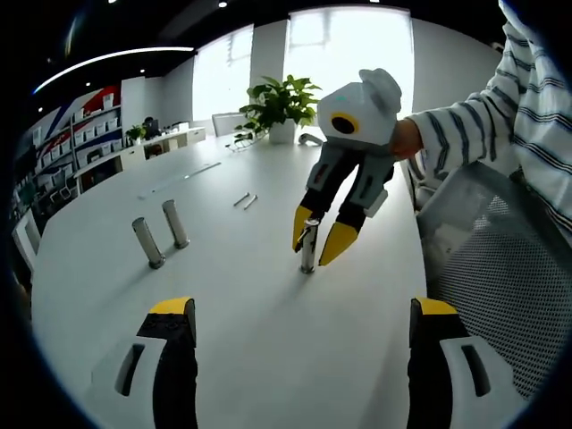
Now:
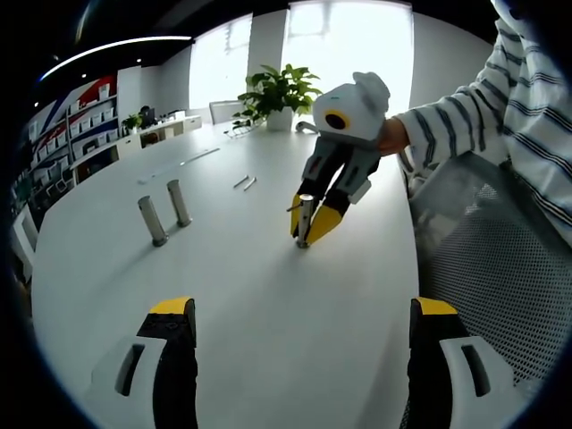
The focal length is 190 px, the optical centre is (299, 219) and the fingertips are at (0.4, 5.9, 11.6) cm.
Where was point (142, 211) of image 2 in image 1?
[136, 233]
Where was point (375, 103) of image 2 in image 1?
[386, 102]
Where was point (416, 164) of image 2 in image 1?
[427, 172]
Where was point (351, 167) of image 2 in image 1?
[364, 177]
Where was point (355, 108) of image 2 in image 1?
[364, 109]
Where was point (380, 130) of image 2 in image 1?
[392, 133]
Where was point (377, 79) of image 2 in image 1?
[387, 76]
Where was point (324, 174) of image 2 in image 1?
[331, 184]
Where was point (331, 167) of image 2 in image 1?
[337, 176]
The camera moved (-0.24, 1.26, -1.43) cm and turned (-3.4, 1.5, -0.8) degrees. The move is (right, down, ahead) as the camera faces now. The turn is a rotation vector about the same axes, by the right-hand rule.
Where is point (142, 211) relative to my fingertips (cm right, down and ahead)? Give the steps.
Match in image 1: (136, 233)
Lens distortion: too large to triangulate
Depth by eye: about 16.7 cm
Right of the camera: about -18.5 cm
Down from the camera: about -0.9 cm
Offset = (right, down, depth) - fingertips = (-18.5, -0.9, 16.7) - (0.4, 5.9, 11.6) = (-18.9, -6.8, 5.1) cm
If I closed now, would that point be between the fingertips? no
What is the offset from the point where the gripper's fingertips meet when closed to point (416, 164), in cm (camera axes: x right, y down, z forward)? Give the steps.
Match in image 1: (427, 172)
Lens distortion: too large to triangulate
Depth by eye: about 23.0 cm
Right of the camera: about 17.0 cm
Down from the camera: about -7.9 cm
Offset = (right, down, depth) - fingertips = (17.0, -7.9, 23.0) - (0.4, 5.9, 11.6) = (16.6, -13.8, 11.4) cm
If I closed now, would that point be between the fingertips? no
